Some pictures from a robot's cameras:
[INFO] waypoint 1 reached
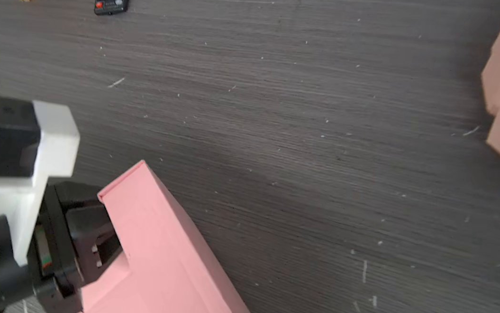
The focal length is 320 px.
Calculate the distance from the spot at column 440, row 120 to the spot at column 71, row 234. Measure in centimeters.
30.4 cm
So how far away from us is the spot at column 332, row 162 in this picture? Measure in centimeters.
30.6 cm
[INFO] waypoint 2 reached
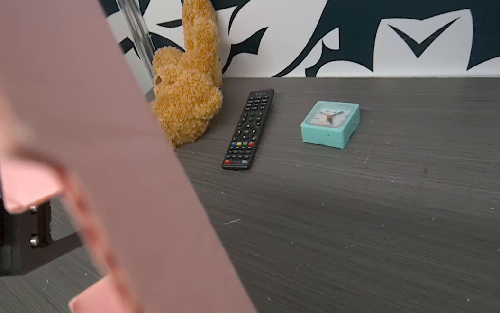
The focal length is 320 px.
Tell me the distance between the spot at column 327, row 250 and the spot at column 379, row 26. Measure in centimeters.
37.9 cm
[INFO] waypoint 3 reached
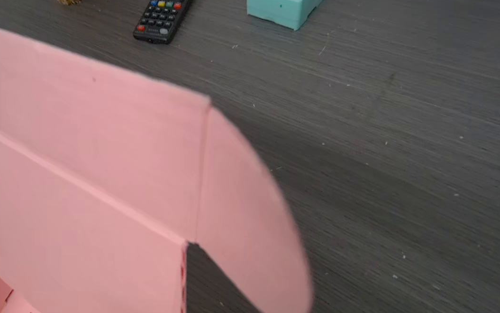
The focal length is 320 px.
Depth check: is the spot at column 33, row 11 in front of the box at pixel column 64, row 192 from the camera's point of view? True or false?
false
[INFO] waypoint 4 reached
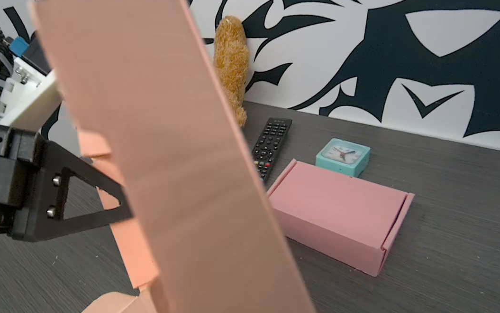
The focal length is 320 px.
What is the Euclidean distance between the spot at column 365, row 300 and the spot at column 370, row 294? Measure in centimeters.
1.0 cm
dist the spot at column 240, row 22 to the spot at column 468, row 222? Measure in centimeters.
53.2 cm
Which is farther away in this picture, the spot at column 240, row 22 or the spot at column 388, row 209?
the spot at column 240, row 22
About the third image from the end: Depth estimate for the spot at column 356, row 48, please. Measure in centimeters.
61.8 cm
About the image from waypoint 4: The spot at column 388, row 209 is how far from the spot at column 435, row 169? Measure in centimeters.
16.3 cm
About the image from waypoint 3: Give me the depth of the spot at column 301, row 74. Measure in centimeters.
31.2 cm
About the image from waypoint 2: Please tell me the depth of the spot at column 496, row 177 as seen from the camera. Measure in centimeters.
39.5 cm
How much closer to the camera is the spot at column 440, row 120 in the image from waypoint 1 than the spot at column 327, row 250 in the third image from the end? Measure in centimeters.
5.4 cm
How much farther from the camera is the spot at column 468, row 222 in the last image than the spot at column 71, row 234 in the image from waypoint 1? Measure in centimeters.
27.7 cm
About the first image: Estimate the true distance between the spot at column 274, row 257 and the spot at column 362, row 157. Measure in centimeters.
11.2 cm
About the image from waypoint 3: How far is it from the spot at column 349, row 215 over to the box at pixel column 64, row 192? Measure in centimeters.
19.4 cm
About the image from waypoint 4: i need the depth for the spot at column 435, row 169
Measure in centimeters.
54.5 cm
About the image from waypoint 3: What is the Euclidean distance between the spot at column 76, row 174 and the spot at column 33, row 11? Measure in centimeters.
41.8 cm
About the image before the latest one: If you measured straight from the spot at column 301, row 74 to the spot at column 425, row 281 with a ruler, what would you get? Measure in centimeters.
18.0 cm
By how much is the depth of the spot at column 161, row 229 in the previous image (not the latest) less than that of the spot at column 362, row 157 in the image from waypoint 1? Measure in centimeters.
22.3 cm
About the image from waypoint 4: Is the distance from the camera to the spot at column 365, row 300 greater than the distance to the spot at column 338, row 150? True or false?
false
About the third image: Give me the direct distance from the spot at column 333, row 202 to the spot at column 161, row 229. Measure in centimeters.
18.1 cm
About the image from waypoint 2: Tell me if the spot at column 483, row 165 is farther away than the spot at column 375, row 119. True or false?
false
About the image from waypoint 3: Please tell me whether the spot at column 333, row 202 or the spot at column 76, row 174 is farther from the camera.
the spot at column 333, row 202
